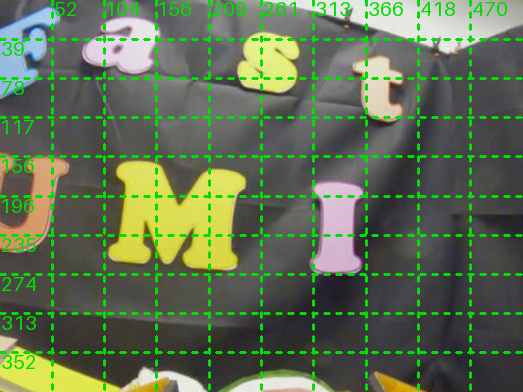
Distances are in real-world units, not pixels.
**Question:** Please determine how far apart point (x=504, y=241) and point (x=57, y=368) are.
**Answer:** That's roughly 129.5 cm.

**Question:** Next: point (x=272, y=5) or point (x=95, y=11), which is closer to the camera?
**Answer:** point (x=95, y=11)

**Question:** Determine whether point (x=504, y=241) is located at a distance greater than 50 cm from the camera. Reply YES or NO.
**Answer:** YES

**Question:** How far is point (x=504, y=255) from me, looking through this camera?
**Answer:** Roughly 97.4 cm.

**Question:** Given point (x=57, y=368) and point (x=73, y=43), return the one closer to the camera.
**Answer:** Point (x=57, y=368), I think.

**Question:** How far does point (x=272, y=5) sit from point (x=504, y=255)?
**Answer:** Looks like 124.3 cm.

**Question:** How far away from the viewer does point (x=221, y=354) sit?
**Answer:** Close to 92.5 cm.

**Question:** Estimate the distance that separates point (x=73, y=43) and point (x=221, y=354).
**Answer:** That's roughly 116.8 cm.

